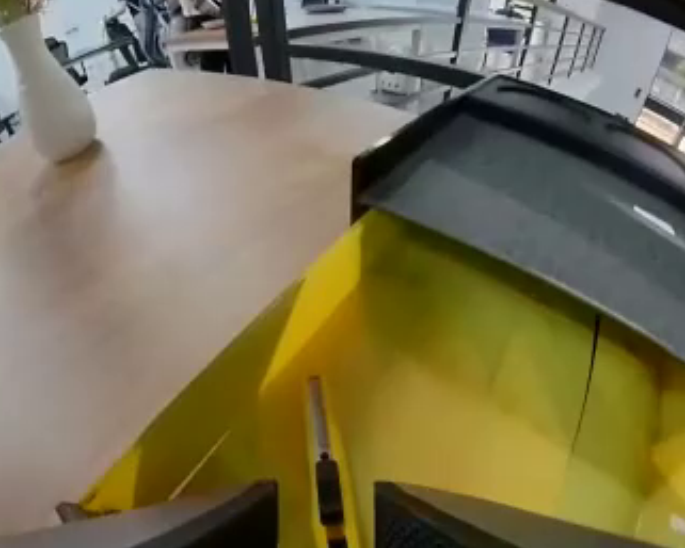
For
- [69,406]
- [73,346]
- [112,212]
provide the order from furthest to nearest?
[112,212] > [73,346] > [69,406]

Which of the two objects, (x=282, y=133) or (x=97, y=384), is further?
(x=282, y=133)

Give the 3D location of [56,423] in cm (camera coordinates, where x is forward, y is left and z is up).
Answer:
(13.2, 16.4, -8.0)

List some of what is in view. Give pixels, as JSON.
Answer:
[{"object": "tray", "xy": [498, 387]}]

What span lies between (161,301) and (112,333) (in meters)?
0.04

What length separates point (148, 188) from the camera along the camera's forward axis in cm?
29.7

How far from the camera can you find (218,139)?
36.9 cm

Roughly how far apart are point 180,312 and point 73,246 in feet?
0.51

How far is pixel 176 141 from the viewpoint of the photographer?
37.5cm

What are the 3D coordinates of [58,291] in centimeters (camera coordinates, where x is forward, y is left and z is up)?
(20.2, 22.2, -0.6)

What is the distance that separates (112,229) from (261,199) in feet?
0.46

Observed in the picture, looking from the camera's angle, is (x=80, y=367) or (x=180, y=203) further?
(x=180, y=203)

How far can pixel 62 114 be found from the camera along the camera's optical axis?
1.114ft

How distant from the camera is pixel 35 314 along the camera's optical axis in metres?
0.19

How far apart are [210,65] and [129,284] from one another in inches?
81.64

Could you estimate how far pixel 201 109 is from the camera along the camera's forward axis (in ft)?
1.48

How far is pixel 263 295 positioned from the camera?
0.20 m

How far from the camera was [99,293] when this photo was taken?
0.659 feet
